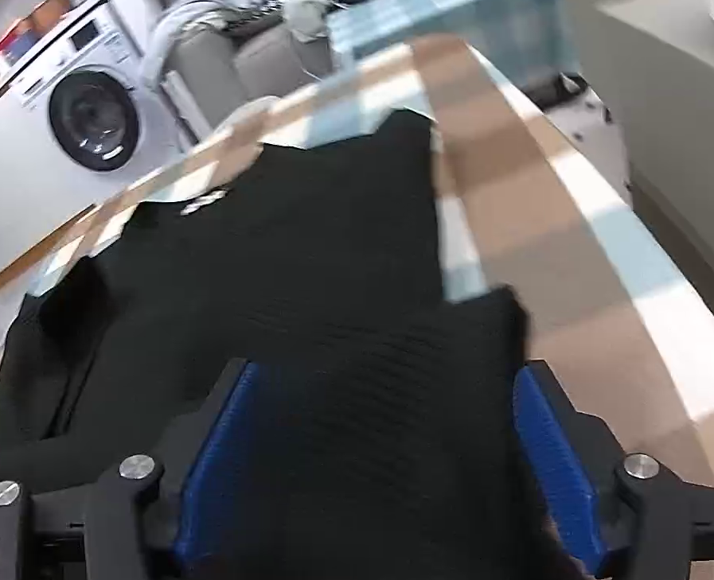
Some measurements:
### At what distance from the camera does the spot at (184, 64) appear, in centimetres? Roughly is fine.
175 centimetres.

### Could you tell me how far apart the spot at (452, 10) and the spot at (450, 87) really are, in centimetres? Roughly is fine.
78 centimetres.

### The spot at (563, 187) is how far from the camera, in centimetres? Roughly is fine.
27 centimetres.

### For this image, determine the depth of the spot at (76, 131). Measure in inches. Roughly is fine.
83 inches.

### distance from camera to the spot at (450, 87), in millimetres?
439 millimetres.

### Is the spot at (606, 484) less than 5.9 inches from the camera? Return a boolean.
True

